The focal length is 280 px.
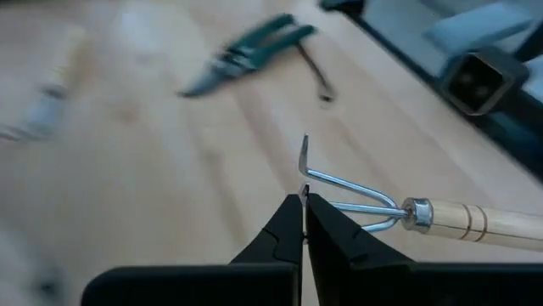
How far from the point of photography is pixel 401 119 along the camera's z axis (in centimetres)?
25.0

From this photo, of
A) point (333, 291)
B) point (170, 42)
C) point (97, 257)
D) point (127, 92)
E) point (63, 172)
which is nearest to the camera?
point (333, 291)

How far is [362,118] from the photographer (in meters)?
0.251

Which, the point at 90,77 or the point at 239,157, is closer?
the point at 239,157

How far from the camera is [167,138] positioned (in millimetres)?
236

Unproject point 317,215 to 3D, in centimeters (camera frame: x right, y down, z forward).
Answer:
(1.3, 1.8, 8.4)

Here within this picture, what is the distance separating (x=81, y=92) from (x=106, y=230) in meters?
0.161

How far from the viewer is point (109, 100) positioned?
26.5 centimetres

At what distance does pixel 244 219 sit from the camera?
0.194 metres

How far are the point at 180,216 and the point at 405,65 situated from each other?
10.69 inches

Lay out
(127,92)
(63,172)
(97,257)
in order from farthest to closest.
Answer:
1. (127,92)
2. (63,172)
3. (97,257)

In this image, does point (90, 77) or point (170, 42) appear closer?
point (90, 77)

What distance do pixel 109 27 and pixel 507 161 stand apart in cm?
44.8

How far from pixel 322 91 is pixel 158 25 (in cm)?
23.0

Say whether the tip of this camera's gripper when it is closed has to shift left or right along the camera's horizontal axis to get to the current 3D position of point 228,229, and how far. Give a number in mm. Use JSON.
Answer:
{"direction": "left", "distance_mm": 41}

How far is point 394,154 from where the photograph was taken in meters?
0.228

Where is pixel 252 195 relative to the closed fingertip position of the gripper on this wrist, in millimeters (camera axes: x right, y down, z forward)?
(-26, 11, 95)

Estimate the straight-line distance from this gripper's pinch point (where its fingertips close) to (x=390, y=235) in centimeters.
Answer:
11.1

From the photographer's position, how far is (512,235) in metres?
0.112

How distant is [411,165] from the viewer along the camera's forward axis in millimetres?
221

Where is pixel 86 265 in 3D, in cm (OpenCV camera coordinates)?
(-12.1, 7.1, 17.5)

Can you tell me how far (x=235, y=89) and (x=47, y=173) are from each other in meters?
0.172

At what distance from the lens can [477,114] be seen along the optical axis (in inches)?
9.30

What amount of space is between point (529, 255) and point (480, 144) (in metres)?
0.093

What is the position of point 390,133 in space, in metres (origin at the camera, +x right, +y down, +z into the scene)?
(0.103, -0.020, 0.241)

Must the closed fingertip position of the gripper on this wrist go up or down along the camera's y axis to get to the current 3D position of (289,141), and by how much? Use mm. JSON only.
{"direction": "up", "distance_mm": 31}
